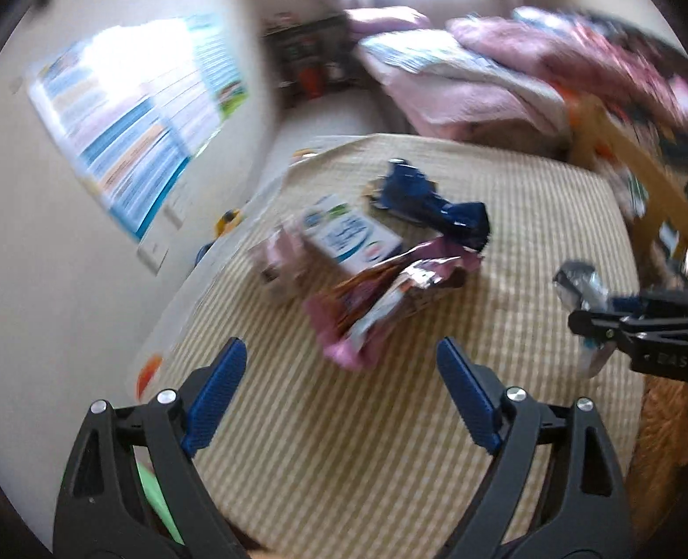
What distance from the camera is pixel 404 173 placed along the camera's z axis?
0.248 m

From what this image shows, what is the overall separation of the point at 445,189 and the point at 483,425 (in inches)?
11.60

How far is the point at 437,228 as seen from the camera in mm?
232

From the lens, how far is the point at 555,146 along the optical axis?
352mm

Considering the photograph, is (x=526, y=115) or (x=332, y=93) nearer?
(x=526, y=115)

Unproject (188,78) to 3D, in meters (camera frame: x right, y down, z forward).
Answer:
(-0.606, -0.773, 0.700)

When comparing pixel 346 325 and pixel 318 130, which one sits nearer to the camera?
pixel 346 325

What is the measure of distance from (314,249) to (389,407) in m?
0.153

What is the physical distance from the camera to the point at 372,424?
7.17 inches

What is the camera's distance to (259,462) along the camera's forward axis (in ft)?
0.582

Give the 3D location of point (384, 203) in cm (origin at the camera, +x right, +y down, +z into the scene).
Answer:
(4.2, -7.8, 27.2)

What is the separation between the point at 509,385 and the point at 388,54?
1215 mm

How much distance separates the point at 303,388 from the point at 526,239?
261 mm

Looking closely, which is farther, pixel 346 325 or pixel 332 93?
pixel 332 93

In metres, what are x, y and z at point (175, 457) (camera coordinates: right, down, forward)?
(-0.041, 0.044, 0.046)

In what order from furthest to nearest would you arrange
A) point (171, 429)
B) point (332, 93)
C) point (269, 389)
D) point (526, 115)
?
point (332, 93) > point (526, 115) > point (269, 389) > point (171, 429)

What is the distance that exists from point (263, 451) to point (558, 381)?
24.4cm

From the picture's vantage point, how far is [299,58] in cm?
174.0

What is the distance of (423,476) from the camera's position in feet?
0.491

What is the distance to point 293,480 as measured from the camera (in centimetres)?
16.5

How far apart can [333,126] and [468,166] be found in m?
1.475

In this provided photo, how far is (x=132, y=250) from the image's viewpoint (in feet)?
1.702

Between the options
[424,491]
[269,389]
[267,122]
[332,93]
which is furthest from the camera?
[332,93]
